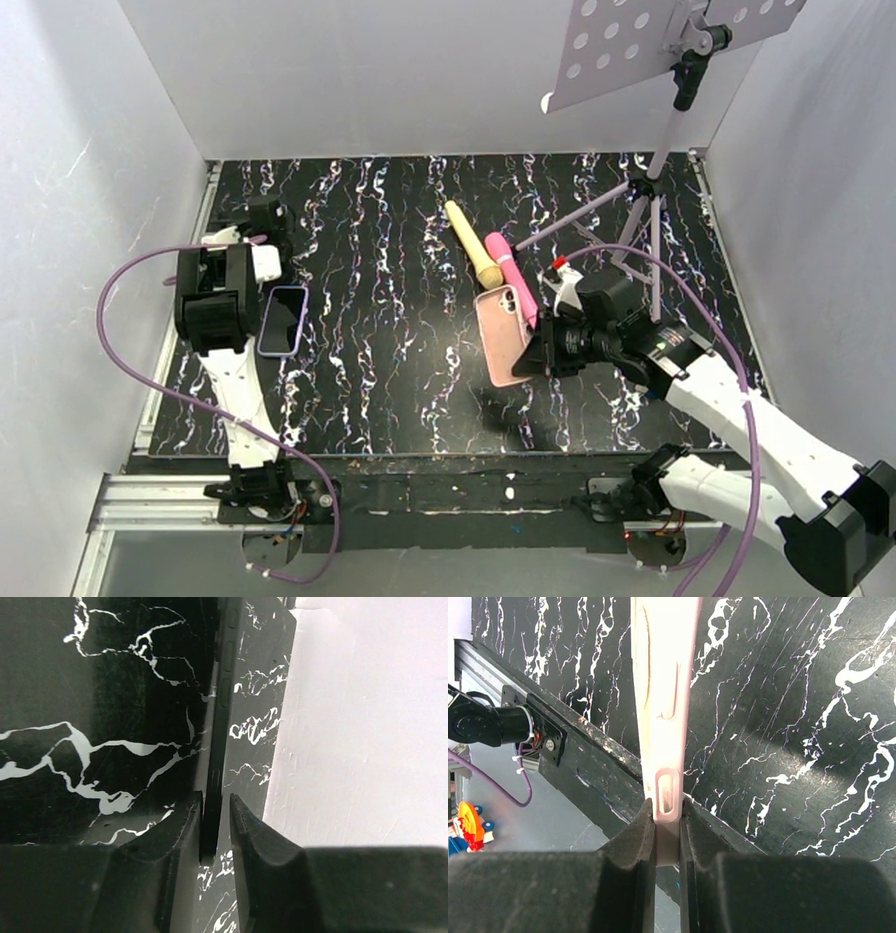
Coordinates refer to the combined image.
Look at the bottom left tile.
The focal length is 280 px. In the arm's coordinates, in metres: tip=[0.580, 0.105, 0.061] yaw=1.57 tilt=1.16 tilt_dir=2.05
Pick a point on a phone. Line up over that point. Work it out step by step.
Phone: at (219, 724)
Where the gripper would land: (167, 787)
Gap right in the image ~ 0.000 m
Gap up in the image ~ 0.043 m
Image right, in the arm's axes = (cos(yaw), sin(yaw)) = (cos(1.57), sin(1.57)) = (0.001, 1.000)
Image up, in the arm's axes = (-sin(yaw), cos(yaw)) = (-1.000, 0.001)
Move = gap right * image right + gap up * image up = 0.000 * (0.001, 1.000) + 0.043 * (-1.000, 0.001) = (-0.043, 0.000) m
New position = tip + move = (0.580, 0.105) + (-0.043, 0.000) = (0.537, 0.105) m
Length of the move = sqrt((-0.043)**2 + 0.000**2) = 0.043 m
Lined up before the move (within 0.02 m)? 0.043 >= 0.02, so no
